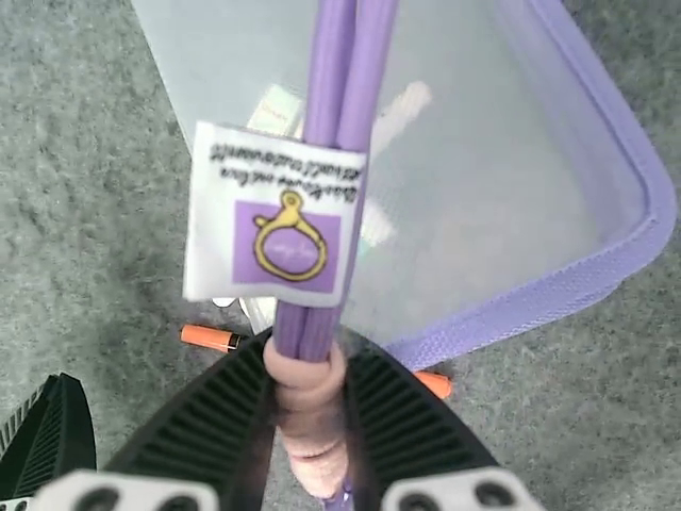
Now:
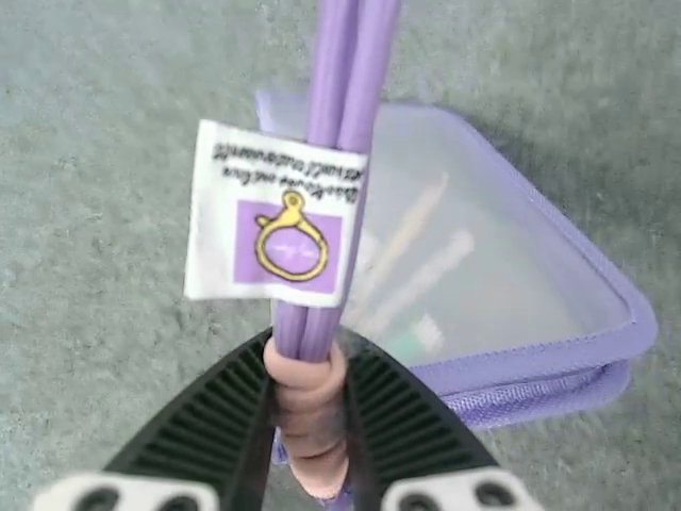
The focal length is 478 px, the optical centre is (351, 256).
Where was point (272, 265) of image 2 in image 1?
moved
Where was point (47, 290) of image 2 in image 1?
out of view
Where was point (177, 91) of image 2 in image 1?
out of view
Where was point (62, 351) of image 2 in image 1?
out of view
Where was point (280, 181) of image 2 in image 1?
moved
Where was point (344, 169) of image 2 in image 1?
moved
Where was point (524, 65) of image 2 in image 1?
out of view
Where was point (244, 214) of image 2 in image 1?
moved
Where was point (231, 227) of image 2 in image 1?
moved
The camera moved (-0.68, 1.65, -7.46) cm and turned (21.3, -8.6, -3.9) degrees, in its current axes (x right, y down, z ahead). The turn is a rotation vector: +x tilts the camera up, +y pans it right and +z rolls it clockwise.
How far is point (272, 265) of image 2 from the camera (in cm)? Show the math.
Match in image 1: it moved, so can't triangulate
Depth ≈ 8.8 cm
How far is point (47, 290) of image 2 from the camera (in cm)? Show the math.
Match in image 1: out of view, so can't triangulate
Depth ≈ 36.8 cm
